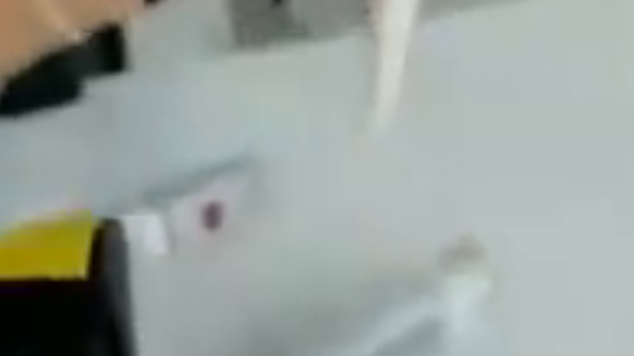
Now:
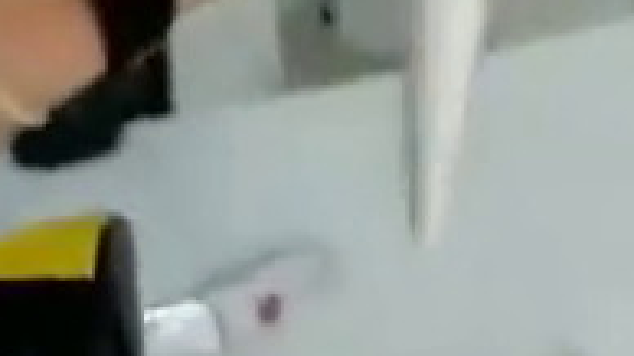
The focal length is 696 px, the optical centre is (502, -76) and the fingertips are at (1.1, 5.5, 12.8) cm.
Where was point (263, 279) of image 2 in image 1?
[207, 190]
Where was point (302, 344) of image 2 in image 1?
[240, 243]
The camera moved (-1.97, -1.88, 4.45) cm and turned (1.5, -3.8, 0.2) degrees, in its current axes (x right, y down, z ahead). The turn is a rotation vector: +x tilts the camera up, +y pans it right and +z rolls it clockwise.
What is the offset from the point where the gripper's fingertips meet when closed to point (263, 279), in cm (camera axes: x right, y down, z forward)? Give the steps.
In image 1: (207, 190)
Lens distortion: too large to triangulate
Estimated depth: about 26.9 cm
Right of the camera: about -10.7 cm
Down from the camera: about 15.9 cm
Offset = (right, down, depth) - fingertips = (-10.7, 15.9, 26.9) - (1.1, 5.5, 12.8) = (-11.8, 10.4, 14.1) cm
Is that point where the fingertips would close? no
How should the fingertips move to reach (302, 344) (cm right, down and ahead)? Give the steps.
In image 1: (240, 243)
Lens distortion: too large to triangulate
Estimated depth: about 25.4 cm
Right of the camera: about -8.7 cm
Down from the camera: about 18.4 cm
Offset = (right, down, depth) - fingertips = (-8.7, 18.4, 25.4) - (1.1, 5.5, 12.8) = (-9.8, 12.9, 12.6) cm
Is that point where the fingertips would close? no
